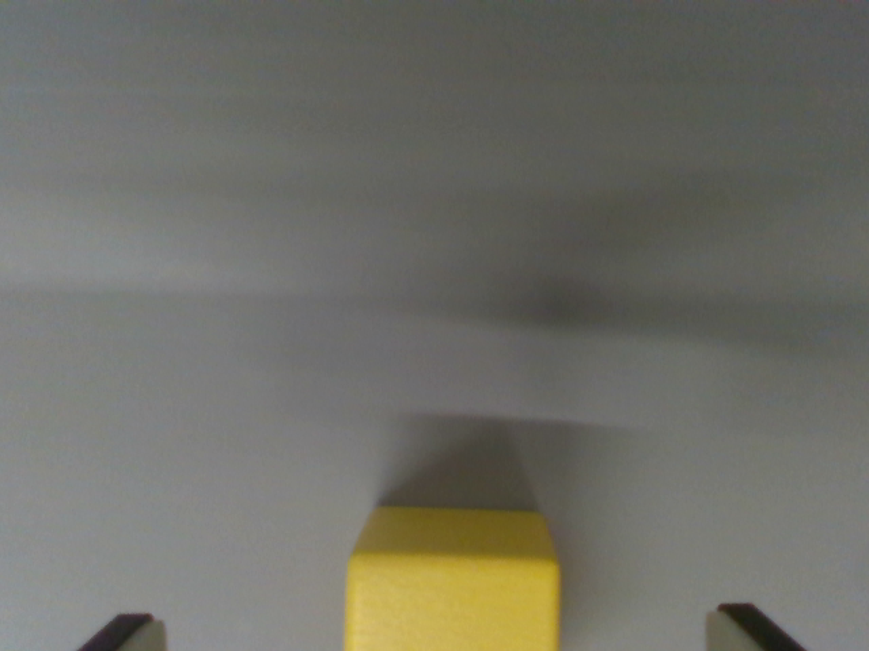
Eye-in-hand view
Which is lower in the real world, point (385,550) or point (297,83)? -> point (297,83)
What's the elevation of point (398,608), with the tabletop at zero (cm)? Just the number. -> 4.6
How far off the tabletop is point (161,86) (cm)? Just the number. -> 0.0
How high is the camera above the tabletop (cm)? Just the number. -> 21.0
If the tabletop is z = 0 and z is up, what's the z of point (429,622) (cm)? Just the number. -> 4.6
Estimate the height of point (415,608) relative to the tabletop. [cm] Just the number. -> 4.6
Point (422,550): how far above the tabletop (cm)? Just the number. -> 4.0
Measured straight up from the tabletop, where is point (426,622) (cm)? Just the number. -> 4.6
